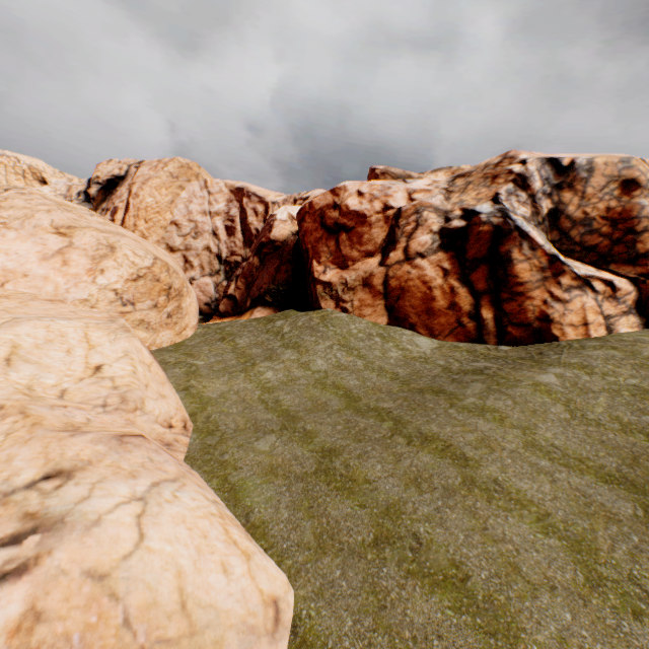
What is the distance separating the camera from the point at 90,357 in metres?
11.5

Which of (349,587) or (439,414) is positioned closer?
(349,587)

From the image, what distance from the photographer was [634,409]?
485 inches

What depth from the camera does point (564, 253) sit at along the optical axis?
71.5 feet

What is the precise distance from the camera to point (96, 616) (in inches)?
181

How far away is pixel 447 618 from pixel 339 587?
6.85ft

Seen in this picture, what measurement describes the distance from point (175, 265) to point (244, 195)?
1071 inches

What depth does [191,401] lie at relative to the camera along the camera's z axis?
1498 centimetres

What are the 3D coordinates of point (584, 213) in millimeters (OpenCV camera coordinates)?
(17096, -7298, 21328)

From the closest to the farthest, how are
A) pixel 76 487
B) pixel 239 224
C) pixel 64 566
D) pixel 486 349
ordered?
pixel 64 566
pixel 76 487
pixel 486 349
pixel 239 224

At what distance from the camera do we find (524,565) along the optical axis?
688cm

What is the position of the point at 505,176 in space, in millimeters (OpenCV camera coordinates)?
(12795, -10429, 22938)

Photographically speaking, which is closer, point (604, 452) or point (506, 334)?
point (604, 452)

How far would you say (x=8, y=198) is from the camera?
2164 centimetres

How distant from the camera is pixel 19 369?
32.6 feet

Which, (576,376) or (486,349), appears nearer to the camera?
(576,376)

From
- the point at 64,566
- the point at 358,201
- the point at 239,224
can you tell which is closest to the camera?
the point at 64,566

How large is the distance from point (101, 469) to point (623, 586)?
35.5 feet

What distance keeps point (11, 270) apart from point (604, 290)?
35.0 m

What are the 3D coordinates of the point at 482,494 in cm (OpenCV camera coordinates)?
(425, 458, 875)

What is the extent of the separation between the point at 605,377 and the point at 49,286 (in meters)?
29.1

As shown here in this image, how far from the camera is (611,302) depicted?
1950 cm

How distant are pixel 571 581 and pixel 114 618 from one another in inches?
327
